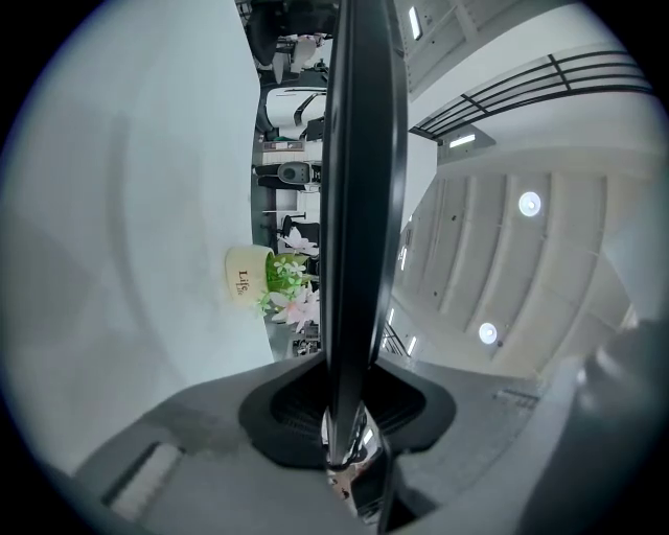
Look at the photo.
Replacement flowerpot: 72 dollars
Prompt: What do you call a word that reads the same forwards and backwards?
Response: It is called a palindrome.

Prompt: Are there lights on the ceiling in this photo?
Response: Yes, several.

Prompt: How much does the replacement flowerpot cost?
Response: 72 dollars

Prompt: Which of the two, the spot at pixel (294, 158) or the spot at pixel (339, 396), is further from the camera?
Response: The spot at pixel (294, 158).

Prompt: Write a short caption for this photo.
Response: Sideways fisheye view of a bright office

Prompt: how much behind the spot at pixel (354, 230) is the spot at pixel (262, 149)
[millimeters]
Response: 1872 mm.

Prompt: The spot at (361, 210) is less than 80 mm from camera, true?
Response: Yes.

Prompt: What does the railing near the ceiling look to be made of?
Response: It looks like it's made of dark metal.

